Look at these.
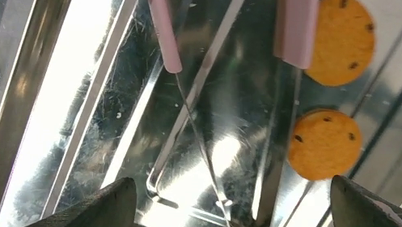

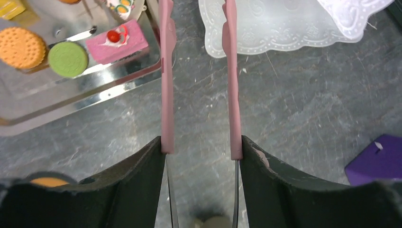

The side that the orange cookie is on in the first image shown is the right.
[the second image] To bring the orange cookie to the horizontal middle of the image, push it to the right.
